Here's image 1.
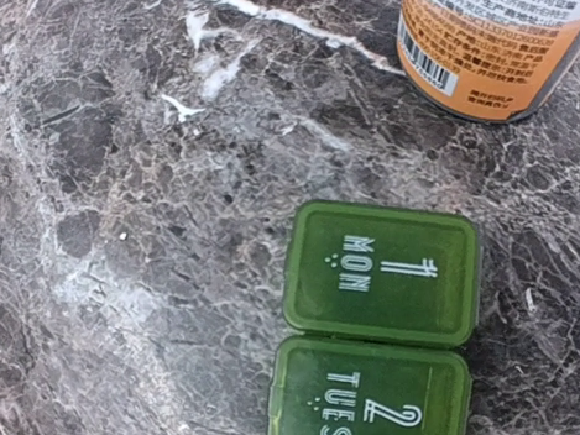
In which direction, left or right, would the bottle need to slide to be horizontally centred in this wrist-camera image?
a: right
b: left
b
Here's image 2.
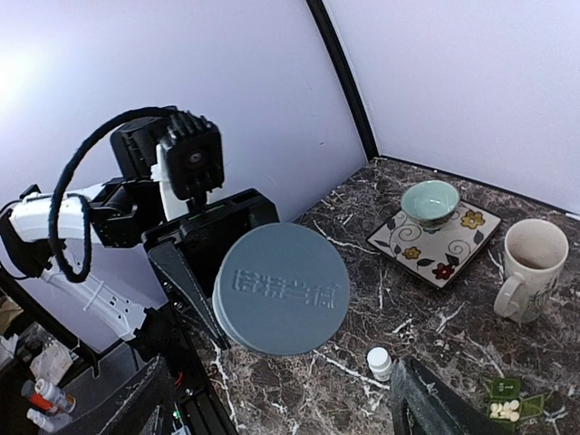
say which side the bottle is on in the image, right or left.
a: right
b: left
b
